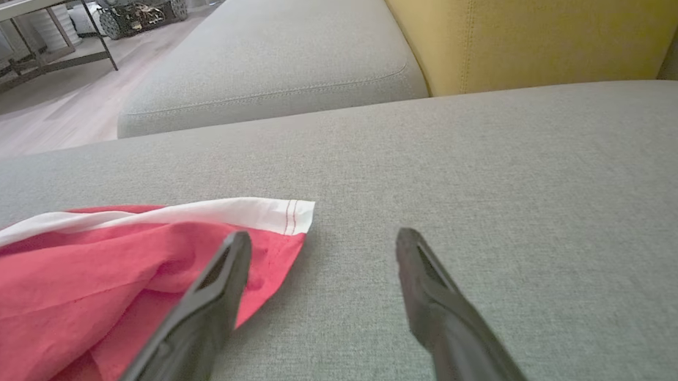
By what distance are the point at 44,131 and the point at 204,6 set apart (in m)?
2.408

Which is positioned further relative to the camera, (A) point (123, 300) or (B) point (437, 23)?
(B) point (437, 23)

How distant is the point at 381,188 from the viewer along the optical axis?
0.275 metres

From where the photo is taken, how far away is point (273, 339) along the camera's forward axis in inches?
7.42

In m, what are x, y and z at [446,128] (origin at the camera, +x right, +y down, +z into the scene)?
(0.098, -0.057, 0.343)

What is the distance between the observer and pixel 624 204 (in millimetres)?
239

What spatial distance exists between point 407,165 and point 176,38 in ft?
9.108

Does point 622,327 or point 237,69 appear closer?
point 622,327

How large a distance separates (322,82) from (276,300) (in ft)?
1.490

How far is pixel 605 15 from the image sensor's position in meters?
0.474

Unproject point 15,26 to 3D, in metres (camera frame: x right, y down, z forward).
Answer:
(-2.071, -1.056, 2.183)

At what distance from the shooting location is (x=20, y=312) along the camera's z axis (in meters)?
0.151

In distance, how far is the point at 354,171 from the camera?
0.975ft

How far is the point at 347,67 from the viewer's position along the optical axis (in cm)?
60.7

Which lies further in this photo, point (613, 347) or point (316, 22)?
point (316, 22)

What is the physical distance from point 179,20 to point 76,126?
1.909m

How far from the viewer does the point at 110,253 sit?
178mm

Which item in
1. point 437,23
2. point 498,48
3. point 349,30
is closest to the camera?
point 498,48

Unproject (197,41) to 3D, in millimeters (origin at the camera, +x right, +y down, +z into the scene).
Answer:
(-319, -335, 813)

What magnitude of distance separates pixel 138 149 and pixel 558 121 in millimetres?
434

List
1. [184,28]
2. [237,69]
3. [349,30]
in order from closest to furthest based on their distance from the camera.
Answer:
[237,69], [349,30], [184,28]

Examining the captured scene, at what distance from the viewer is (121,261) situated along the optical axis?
0.176m

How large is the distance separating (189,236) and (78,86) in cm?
235.4
